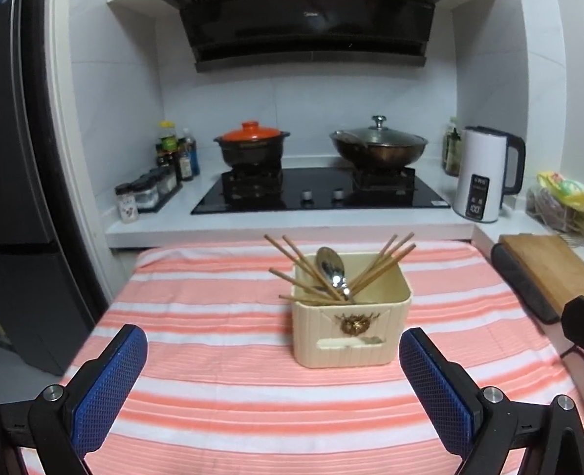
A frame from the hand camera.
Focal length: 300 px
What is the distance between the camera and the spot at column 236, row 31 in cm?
~84.7 centimeters
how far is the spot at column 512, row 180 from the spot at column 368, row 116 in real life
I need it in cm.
~65.3 centimeters
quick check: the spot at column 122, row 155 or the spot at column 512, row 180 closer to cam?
the spot at column 512, row 180
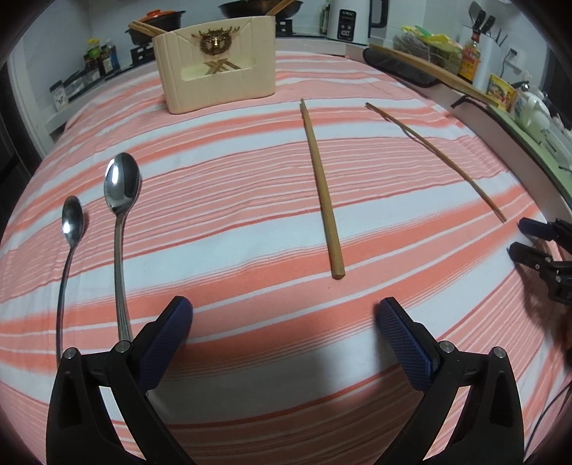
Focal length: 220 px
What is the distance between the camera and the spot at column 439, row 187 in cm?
~16.6 centimeters
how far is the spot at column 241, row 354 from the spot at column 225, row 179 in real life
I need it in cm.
~12.4 centimeters
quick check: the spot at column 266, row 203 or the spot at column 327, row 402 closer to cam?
the spot at column 327, row 402
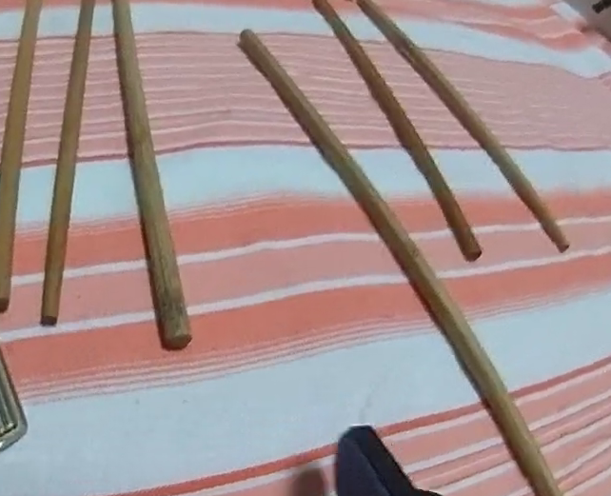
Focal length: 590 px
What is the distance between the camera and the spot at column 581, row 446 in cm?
~16.1 centimeters
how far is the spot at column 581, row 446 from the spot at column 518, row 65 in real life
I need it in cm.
~24.8 centimeters
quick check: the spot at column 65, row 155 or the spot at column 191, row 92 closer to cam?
the spot at column 65, row 155
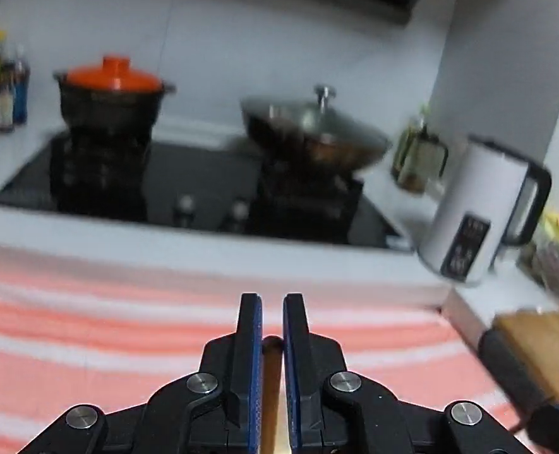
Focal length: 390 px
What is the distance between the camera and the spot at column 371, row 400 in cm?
~7.8 centimeters
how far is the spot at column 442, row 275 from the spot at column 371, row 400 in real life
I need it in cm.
~62.3 centimeters
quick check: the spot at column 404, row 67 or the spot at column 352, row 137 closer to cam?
the spot at column 352, row 137
